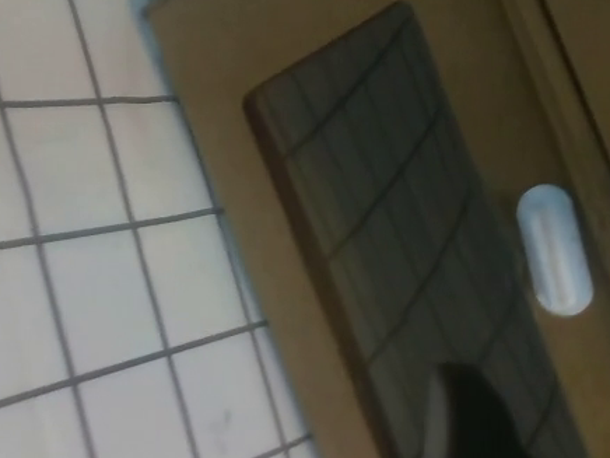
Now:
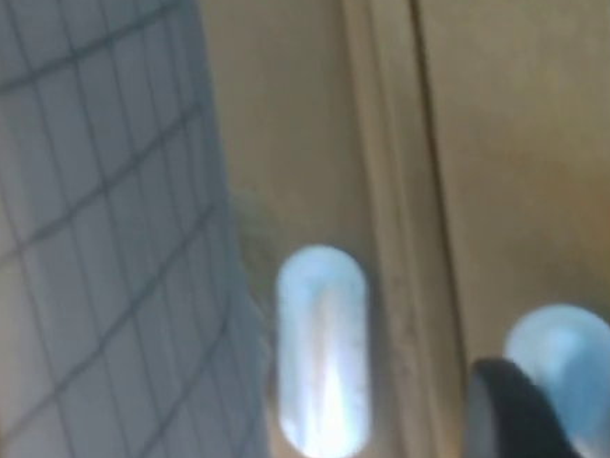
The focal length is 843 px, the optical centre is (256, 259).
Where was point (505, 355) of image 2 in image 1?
out of view
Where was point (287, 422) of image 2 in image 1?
[540, 296]
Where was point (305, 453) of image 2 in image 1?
[555, 313]
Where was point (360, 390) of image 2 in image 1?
[581, 266]
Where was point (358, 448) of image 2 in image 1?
[587, 302]
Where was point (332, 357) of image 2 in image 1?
[559, 251]
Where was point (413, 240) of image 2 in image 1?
[591, 169]
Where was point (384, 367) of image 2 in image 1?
[593, 250]
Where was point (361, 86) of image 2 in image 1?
[540, 88]
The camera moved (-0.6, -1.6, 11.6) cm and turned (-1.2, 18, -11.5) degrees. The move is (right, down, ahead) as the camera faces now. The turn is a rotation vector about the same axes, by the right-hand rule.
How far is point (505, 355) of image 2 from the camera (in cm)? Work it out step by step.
In image 1: out of view, so can't triangulate
Depth ≈ 13.6 cm
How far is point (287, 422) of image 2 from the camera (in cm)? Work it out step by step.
In image 1: (540, 296)
Lens distortion: small
Corrected for the turn = (540, 296) rotated by (1.2, -18, 11.5) degrees = (256, 304)
Disparity in y = 304 - 422 = -118 px
Pixels from centre = 304 - 259 = 45 px
Depth = (focal length · move down - pixels from centre · move ahead) / disparity = (843 · (-1.6) - 45 · 11.6) / (-118) = (-1348.8 - 522) / (-118) = -1870.8 / (-118) = 15.9 cm
